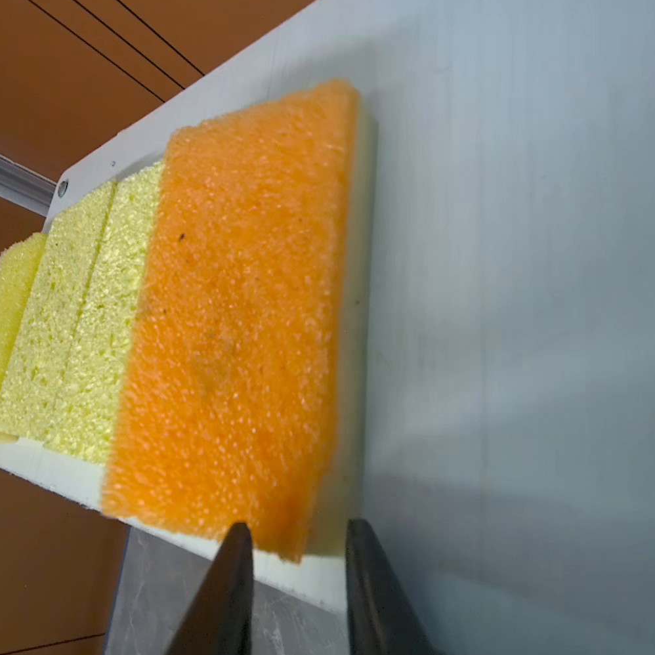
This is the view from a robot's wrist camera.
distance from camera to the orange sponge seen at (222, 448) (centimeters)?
10.9 centimeters

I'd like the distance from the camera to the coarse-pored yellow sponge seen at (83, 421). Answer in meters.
0.170 meters

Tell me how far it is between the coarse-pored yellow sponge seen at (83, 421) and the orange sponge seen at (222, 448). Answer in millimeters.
89 millimeters

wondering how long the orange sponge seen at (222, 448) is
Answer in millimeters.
114 millimeters

